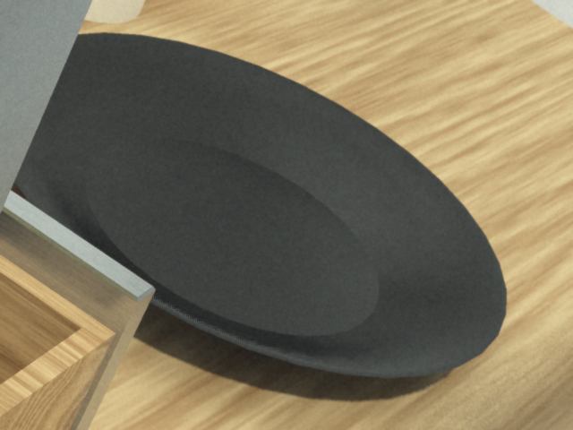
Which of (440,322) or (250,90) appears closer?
(440,322)

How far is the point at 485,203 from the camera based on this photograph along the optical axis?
103.3 cm

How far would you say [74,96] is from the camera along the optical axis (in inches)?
36.39

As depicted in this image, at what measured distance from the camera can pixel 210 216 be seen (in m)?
0.910

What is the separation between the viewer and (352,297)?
0.903 m

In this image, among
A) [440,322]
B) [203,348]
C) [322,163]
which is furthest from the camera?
[322,163]

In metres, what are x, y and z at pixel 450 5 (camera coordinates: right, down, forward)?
(0.089, -0.113, 1.213)

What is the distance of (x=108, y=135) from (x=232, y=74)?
0.269ft

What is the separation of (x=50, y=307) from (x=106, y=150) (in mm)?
245

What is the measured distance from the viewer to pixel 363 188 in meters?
0.969

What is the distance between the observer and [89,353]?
0.668m

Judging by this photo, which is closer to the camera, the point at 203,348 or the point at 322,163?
the point at 203,348

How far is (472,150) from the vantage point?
107.4 cm

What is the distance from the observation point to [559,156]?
111.1 cm

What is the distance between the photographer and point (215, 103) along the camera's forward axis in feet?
3.194

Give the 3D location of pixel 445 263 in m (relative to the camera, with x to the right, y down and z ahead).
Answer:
(0.066, 0.020, 0.935)

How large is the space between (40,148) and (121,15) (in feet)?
0.530

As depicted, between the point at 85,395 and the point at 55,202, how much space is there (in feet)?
0.552

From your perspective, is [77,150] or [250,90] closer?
[77,150]

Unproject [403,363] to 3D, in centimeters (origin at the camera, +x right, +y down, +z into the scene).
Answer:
(4.4, 5.6, 84.7)

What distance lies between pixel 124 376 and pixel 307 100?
0.757 ft

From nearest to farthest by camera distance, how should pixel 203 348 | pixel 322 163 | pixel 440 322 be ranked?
pixel 203 348, pixel 440 322, pixel 322 163

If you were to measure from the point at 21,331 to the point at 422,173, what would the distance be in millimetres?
327
